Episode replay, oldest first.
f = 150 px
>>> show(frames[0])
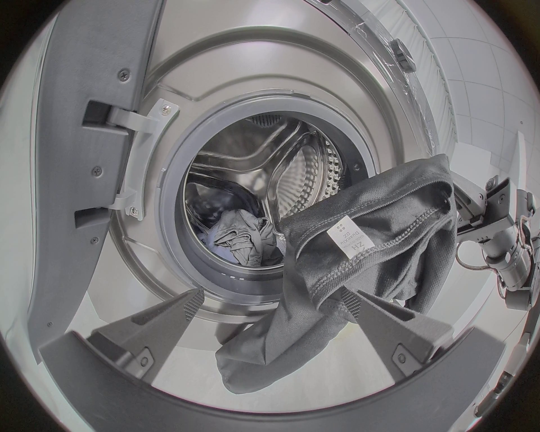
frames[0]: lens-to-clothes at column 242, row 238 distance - 31.9 cm
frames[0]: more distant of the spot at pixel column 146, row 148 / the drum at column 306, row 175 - The drum at column 306, row 175
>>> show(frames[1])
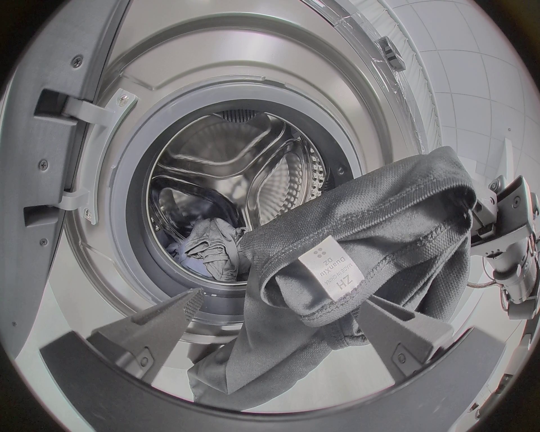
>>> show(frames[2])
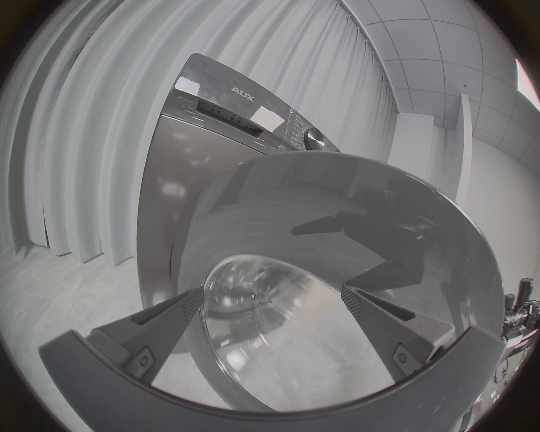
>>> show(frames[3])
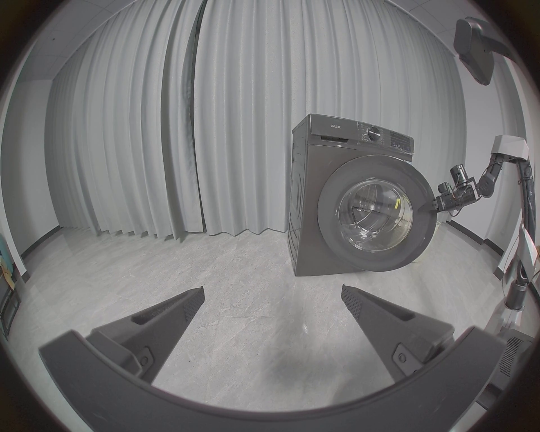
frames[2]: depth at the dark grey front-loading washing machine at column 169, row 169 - 19.5 cm
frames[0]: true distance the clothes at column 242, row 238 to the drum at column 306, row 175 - 31.4 cm
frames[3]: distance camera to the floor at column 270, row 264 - 93.9 cm
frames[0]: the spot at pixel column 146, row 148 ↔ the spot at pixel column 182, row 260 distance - 14.2 cm
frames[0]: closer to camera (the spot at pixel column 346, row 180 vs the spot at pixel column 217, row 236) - The spot at pixel column 346, row 180
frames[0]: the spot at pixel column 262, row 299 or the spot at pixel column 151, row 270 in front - The spot at pixel column 151, row 270
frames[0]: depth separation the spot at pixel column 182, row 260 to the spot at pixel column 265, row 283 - 10.6 cm
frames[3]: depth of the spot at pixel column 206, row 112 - 87.3 cm
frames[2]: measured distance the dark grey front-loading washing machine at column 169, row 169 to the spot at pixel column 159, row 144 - 4.1 cm
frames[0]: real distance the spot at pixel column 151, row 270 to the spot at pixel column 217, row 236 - 15.7 cm
